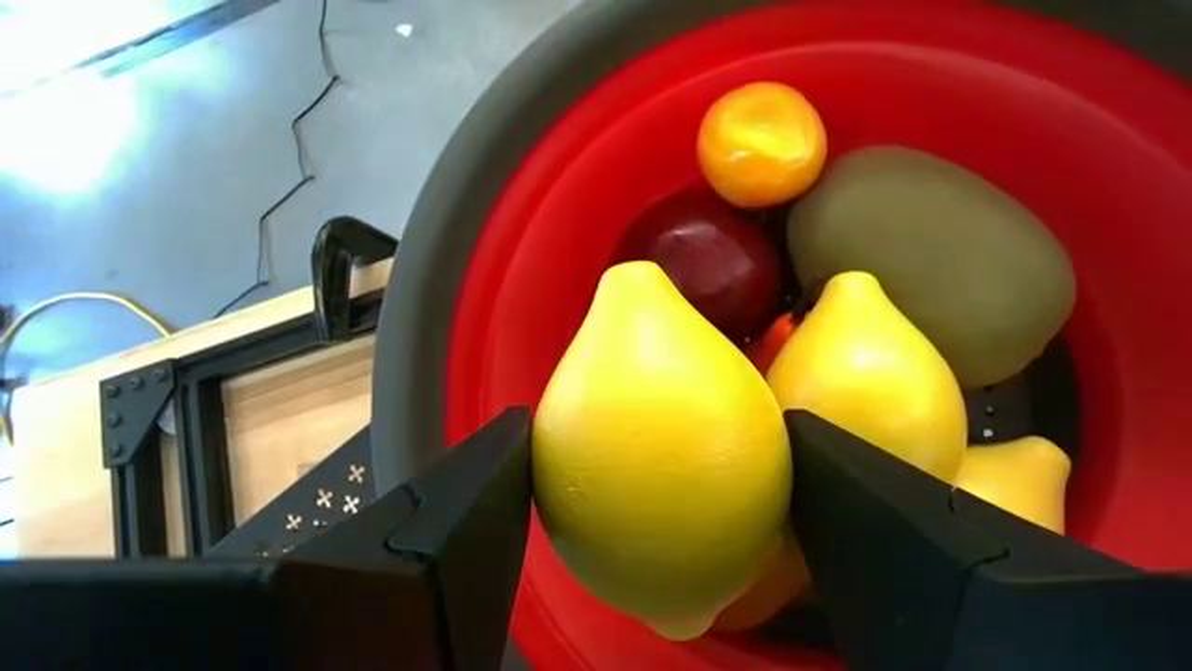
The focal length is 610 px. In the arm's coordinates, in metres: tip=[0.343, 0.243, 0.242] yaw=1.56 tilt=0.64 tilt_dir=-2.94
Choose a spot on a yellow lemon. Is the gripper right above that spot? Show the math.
Yellow lemon: at (663, 448)
Spot straight below the gripper: (655, 445)
Gap right in the picture ≈ 0.003 m
Gap up in the picture ≈ -0.003 m
Picture right, in the arm's axes = (cos(yaw), sin(yaw)) = (cos(1.56), sin(1.56)) = (0.011, 1.000)
Picture up, in the arm's axes = (-sin(yaw), cos(yaw)) = (-1.000, 0.011)
Move = gap right · picture right + gap up · picture up = 0.003 · (0.011, 1.000) + (-0.003) · (-1.000, 0.011) = (0.003, 0.003) m
Goal = tip + move = (0.343, 0.243) + (0.003, 0.003) = (0.346, 0.246) m
Distance to move = √(0.003² + 0.003²) = 0.004 m
Lined up (within 0.02 m)? 0.004 < 0.02, so yes
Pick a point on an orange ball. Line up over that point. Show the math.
Orange ball: at (762, 142)
Spot straight below the gripper: (655, 445)
Gap right in the picture ≈ 0.026 m
Gap up in the picture ≈ 0.074 m
Picture right, in the arm's axes = (cos(yaw), sin(yaw)) = (cos(1.56), sin(1.56)) = (0.011, 1.000)
Picture up, in the arm's axes = (-sin(yaw), cos(yaw)) = (-1.000, 0.011)
Move = gap right · picture right + gap up · picture up = 0.026 · (0.011, 1.000) + 0.074 · (-1.000, 0.011) = (-0.074, 0.027) m
Goal = tip + move = (0.343, 0.243) + (-0.074, 0.027) = (0.269, 0.270) m
Distance to move = √((-0.074)² + 0.027²) = 0.079 m
Lined up already (within 0.02 m)? 0.079 ≥ 0.02, so no
